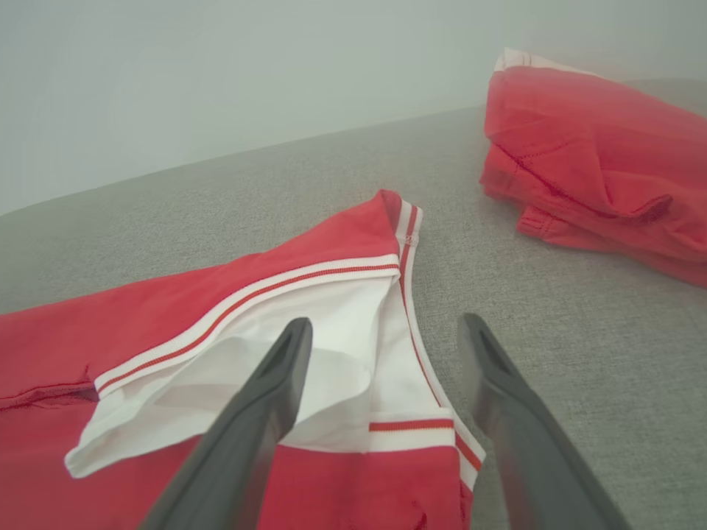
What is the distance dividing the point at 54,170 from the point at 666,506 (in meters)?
0.962

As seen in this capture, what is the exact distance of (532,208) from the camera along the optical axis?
0.203 metres

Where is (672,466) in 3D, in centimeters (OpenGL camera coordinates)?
(11.8, -7.4, -11.7)

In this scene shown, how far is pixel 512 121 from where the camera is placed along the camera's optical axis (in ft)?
0.678

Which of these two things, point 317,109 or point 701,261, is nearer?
point 701,261

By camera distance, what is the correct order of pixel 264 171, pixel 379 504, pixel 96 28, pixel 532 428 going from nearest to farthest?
pixel 532 428, pixel 379 504, pixel 264 171, pixel 96 28

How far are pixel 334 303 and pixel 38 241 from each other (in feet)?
1.394

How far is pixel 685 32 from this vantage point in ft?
1.577

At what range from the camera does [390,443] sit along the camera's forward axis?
0.138 metres

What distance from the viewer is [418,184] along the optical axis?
0.940 feet

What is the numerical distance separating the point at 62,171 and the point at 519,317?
86.9 centimetres

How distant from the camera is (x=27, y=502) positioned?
0.530 ft

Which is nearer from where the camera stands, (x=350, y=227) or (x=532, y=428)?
(x=532, y=428)

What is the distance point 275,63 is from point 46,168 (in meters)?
0.509

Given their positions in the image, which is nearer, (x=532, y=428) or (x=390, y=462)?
(x=532, y=428)

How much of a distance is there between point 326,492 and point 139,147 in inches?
28.62

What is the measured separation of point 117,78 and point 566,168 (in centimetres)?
69.0

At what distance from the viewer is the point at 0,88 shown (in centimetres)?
63.8

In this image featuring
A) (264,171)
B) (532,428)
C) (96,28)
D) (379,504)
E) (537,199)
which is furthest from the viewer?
(96,28)

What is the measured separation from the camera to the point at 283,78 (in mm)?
587

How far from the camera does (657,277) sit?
6.96 inches

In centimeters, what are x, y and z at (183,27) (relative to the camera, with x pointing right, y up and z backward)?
(-24.4, 34.2, -55.9)

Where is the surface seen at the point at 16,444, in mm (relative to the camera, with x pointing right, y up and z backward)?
(-173, -92, -184)
